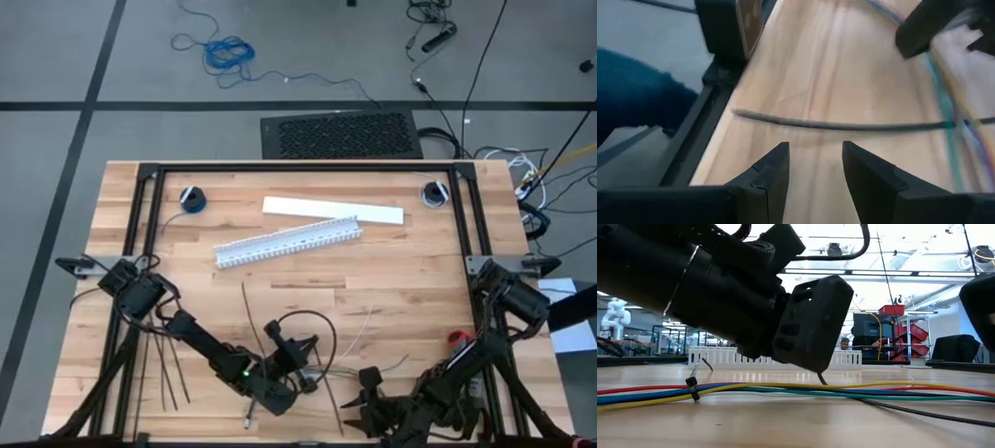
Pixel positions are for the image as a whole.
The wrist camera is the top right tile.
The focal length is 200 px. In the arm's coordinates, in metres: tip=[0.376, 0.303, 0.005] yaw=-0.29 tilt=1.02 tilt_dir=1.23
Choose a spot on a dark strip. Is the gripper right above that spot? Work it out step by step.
Dark strip: at (846, 124)
Where the gripper would land: (813, 154)
Error right in the picture ≈ 0.023 m
Error up in the picture ≈ 0.021 m
Picture right, in the arm's axes = (cos(yaw), sin(yaw)) = (cos(-0.29), sin(-0.29)) = (0.958, -0.286)
Picture up, in the arm's axes = (-sin(yaw), cos(yaw)) = (0.286, 0.958)
Move = error right × picture right + error up × picture up = 0.023 × (0.958, -0.286) + 0.021 × (0.286, 0.958) = (0.028, 0.014) m
New position = tip + move = (0.376, 0.303) + (0.028, 0.014) = (0.404, 0.317) m
Length of the move = √(0.028² + 0.014²) = 0.031 m
Lined up (within 0.02 m)? 0.031 ≥ 0.02, so no
